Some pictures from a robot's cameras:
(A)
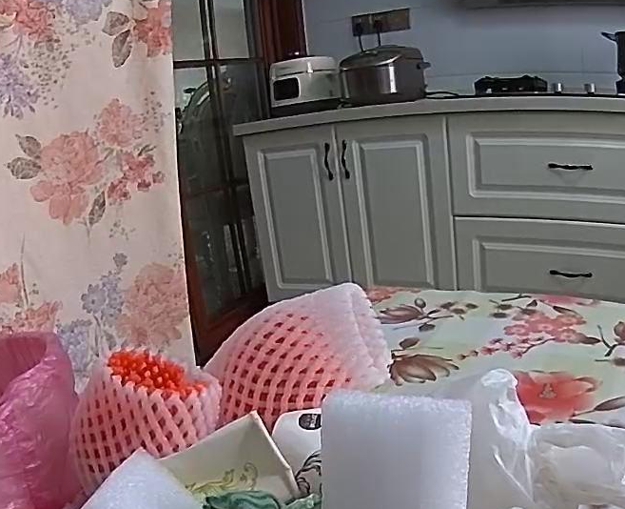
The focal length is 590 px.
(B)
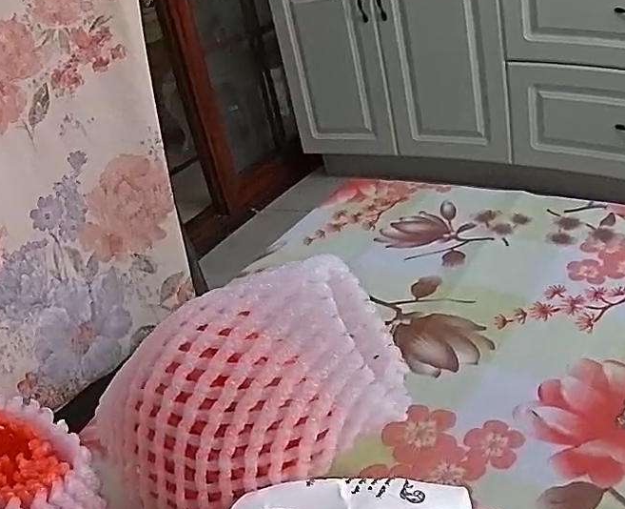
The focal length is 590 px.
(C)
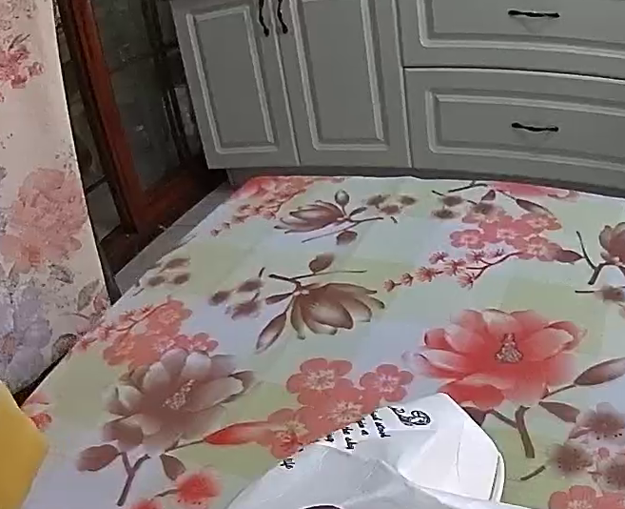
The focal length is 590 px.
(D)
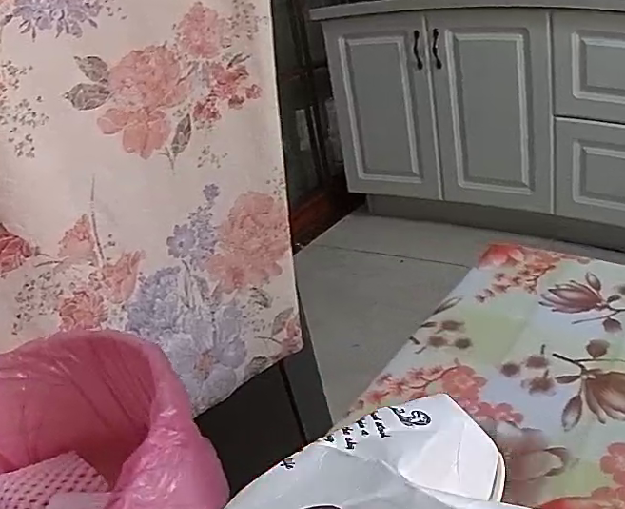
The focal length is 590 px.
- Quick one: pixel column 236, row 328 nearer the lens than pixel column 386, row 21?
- Yes.
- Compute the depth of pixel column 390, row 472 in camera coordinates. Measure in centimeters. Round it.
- About 10 centimetres.
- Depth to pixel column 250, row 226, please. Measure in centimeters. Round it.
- About 70 centimetres.
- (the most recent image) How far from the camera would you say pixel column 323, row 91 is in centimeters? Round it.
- About 221 centimetres.
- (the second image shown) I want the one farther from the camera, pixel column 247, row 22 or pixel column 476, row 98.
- Pixel column 247, row 22.
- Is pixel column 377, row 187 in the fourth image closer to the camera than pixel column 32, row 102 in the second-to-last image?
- No.
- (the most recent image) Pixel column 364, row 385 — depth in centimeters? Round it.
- About 134 centimetres.
